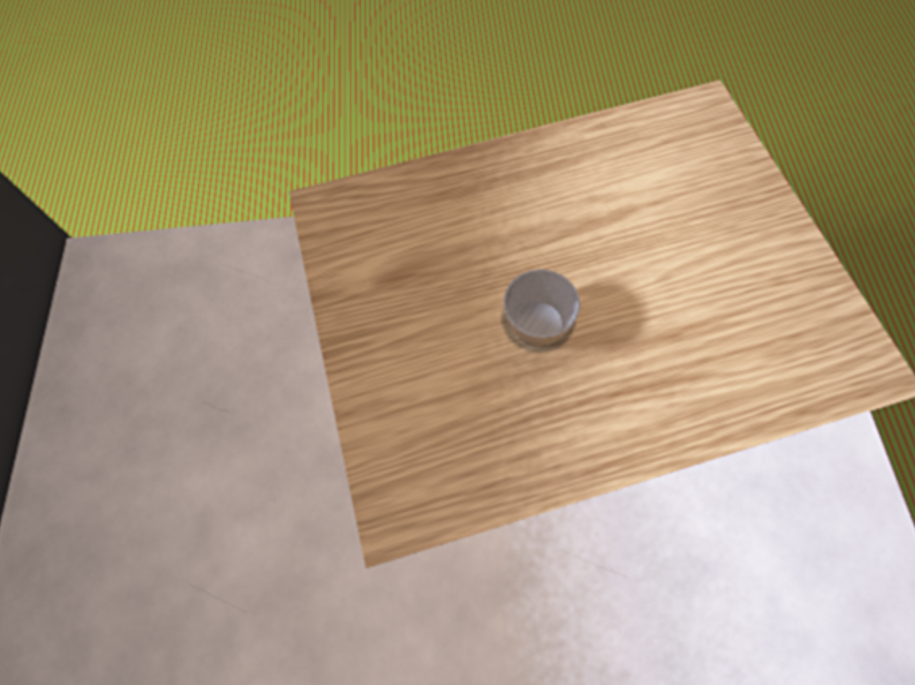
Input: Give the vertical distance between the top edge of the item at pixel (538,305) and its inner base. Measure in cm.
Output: 4.6
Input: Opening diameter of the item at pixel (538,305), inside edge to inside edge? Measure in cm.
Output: 6.6
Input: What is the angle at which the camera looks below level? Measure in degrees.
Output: 67
